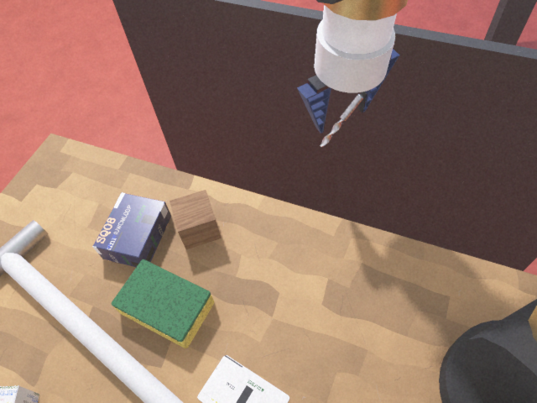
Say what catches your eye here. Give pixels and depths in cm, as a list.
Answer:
- cube [195,219]: 55.4 cm
- card [238,386]: 48.9 cm

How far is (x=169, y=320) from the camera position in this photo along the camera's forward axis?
19.75 inches

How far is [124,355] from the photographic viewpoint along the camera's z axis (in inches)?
19.42

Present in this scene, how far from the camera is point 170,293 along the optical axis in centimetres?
51.9

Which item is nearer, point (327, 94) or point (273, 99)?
point (327, 94)

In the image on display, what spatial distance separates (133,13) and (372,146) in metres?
0.487

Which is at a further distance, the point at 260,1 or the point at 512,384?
the point at 260,1

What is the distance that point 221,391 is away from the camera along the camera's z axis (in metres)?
0.487

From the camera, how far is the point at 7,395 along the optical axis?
45.5cm

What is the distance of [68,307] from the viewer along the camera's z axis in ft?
1.725

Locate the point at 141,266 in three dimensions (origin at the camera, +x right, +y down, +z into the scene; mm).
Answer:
(-153, 78, 540)

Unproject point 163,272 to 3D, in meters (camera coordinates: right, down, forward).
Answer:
(-0.125, 0.084, 0.534)

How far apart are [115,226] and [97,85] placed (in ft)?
4.223

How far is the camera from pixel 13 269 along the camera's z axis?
557 millimetres

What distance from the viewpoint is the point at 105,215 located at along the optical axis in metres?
0.623

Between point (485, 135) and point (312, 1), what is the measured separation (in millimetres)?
1394

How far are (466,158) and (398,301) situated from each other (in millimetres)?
360

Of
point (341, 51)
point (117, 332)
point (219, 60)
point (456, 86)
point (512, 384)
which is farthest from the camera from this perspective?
point (219, 60)
